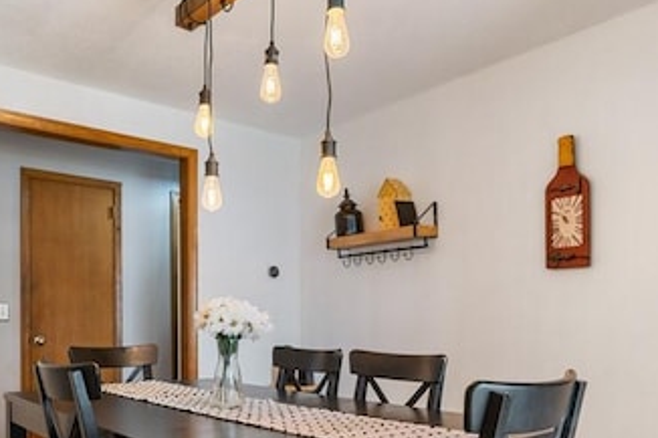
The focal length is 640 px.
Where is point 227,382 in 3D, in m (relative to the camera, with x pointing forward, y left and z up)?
(2.10, 0.35, -0.56)

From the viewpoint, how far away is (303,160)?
4.70m

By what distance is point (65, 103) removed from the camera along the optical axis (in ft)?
11.5

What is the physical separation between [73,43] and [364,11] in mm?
1355

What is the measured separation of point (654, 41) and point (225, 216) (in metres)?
2.52

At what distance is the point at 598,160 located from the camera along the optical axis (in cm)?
304

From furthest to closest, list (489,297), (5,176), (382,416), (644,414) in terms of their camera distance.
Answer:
(5,176) > (489,297) > (644,414) > (382,416)

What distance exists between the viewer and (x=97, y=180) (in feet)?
15.0

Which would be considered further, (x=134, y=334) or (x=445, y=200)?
(x=134, y=334)

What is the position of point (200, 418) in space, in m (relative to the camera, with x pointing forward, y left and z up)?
(1.86, 0.39, -0.61)

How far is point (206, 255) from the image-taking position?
160 inches

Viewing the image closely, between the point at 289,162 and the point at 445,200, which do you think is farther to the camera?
the point at 289,162

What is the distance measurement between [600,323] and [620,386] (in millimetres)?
282

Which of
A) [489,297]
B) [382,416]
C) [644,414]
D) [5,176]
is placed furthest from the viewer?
[5,176]

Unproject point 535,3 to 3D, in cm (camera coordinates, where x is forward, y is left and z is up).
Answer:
(282, -83, 87)

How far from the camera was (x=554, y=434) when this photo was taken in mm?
1398

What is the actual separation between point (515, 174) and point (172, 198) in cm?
277

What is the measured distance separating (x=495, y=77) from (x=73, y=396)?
2722 mm

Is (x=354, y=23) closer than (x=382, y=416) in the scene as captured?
No

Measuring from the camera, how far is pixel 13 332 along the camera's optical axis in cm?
404

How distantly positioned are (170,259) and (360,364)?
288cm

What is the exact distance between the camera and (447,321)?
3.57 m

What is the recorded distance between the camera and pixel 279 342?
4.42 metres
